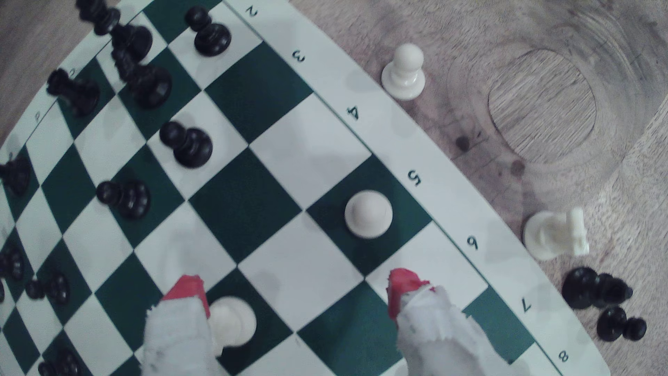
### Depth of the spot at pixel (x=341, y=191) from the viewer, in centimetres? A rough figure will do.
~17 centimetres

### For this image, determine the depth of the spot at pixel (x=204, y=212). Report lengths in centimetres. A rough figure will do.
~17 centimetres

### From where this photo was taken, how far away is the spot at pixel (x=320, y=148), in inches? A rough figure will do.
~7 inches

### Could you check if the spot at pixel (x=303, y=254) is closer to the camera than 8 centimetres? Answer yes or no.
no

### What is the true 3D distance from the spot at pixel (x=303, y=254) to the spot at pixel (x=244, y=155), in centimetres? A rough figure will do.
~5 centimetres

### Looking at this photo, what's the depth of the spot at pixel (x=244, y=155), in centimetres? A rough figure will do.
~18 centimetres

